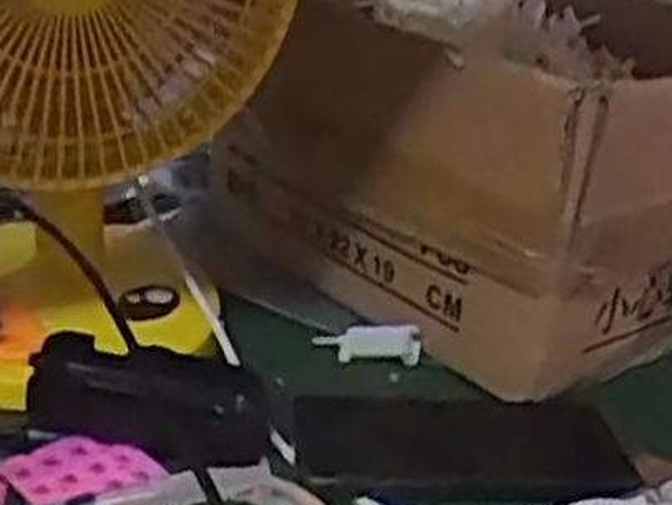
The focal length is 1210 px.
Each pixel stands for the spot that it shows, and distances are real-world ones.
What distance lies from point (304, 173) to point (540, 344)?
215 mm

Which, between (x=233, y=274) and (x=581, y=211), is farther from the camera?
(x=233, y=274)

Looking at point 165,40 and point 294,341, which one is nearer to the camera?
point 165,40

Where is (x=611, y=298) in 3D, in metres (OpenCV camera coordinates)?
(0.149, 0.025, 0.649)

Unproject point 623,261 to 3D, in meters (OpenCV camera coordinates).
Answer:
(0.153, 0.005, 0.639)

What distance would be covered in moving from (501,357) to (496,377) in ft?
0.039

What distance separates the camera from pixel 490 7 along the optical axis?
0.814 meters

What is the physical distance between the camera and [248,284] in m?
0.717

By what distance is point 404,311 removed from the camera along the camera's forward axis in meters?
0.690

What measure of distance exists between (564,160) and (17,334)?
0.932 ft

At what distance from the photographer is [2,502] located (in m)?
0.535

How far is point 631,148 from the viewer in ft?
1.976

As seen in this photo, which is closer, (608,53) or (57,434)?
(57,434)

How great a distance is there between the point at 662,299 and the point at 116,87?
330 mm

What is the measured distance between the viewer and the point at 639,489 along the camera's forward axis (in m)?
0.566

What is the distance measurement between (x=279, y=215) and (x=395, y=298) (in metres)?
0.101

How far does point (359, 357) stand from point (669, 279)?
0.184 meters

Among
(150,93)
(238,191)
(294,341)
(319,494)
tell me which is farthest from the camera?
(238,191)

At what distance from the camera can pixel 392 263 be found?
68.9 cm

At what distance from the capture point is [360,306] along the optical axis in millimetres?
701

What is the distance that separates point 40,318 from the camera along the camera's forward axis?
63.0 centimetres

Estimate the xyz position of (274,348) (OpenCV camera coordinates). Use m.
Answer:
(-0.034, 0.054, 0.686)

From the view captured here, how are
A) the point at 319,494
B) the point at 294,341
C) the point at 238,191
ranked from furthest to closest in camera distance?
the point at 238,191
the point at 294,341
the point at 319,494
